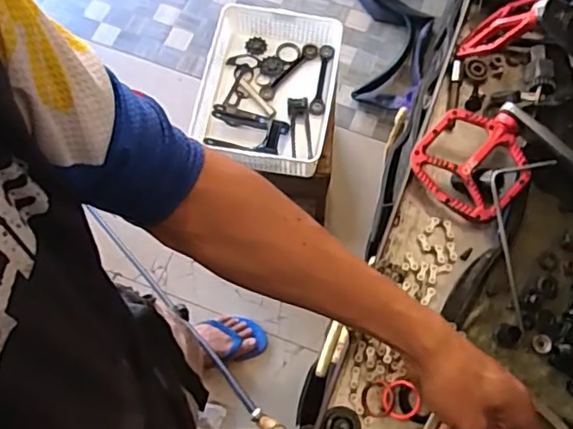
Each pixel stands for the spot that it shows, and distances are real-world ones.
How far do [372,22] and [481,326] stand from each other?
137.0 cm

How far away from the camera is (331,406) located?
1.904ft

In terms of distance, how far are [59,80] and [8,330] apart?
0.130 meters

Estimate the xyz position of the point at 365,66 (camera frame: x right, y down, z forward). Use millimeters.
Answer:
(229, -429, 1709)

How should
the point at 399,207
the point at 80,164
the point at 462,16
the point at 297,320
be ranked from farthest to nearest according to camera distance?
1. the point at 297,320
2. the point at 462,16
3. the point at 399,207
4. the point at 80,164

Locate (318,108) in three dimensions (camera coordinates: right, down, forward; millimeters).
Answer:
(65, -214, 1188)

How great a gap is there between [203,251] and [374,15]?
1.491 meters

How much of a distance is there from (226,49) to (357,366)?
0.859m

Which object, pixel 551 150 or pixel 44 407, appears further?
pixel 551 150

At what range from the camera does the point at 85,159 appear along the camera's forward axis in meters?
0.341

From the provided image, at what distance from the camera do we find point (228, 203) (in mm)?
437

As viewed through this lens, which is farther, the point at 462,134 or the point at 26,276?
the point at 462,134

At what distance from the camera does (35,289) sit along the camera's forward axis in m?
0.306

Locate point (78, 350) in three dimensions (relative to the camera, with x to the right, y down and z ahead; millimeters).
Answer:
(-121, 79, 352)

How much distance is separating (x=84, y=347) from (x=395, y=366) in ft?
1.060

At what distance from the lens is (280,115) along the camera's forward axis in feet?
3.861

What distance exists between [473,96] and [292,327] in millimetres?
901

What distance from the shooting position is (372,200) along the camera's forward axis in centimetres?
163.8

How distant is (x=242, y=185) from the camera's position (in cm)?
43.9

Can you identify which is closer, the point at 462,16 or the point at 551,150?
the point at 551,150

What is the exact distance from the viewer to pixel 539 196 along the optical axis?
64.1 cm

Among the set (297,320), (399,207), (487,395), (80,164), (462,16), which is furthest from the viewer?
(297,320)

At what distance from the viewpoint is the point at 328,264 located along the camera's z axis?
1.486 feet
